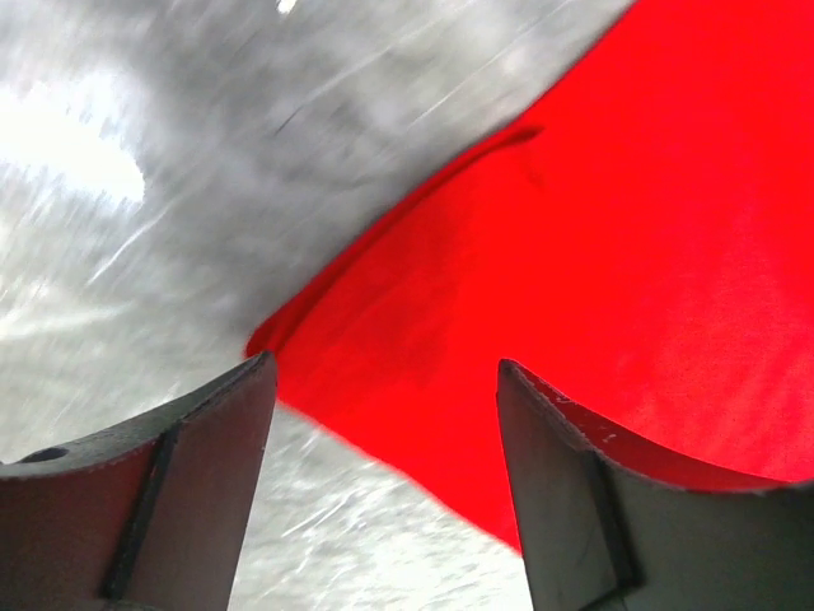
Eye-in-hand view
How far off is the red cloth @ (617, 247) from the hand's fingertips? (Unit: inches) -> 4.6
